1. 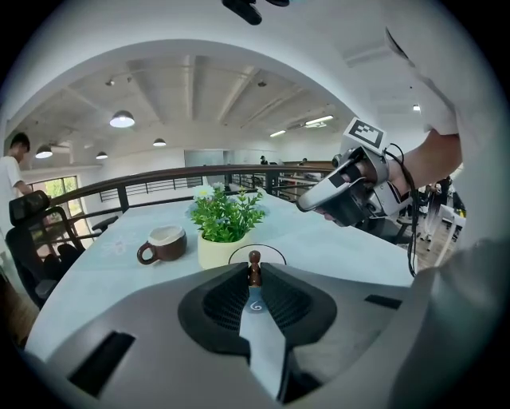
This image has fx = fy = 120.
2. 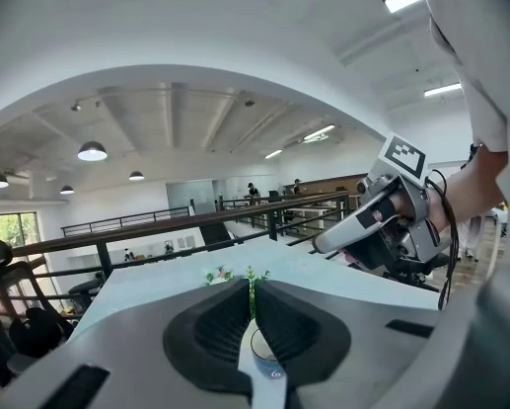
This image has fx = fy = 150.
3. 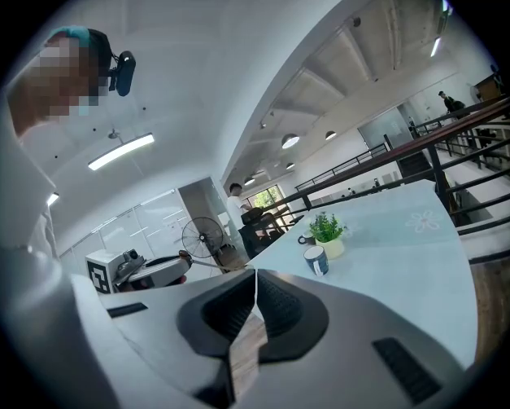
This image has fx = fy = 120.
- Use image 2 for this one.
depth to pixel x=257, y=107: 4.0 m.
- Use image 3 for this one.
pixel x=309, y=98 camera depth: 3.6 m.
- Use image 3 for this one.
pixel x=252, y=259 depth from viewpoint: 0.9 m.
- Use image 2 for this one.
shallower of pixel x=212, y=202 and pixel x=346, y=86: Pixel x=346, y=86.
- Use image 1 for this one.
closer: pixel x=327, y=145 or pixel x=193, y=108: Pixel x=193, y=108.
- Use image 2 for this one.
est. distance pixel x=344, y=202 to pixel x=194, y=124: 5.0 m.
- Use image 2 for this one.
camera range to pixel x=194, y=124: 4.6 m.
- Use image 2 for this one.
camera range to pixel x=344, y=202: 2.0 m.
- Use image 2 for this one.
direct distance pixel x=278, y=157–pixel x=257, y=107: 3.4 m.
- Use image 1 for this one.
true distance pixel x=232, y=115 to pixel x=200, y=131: 1.8 m.
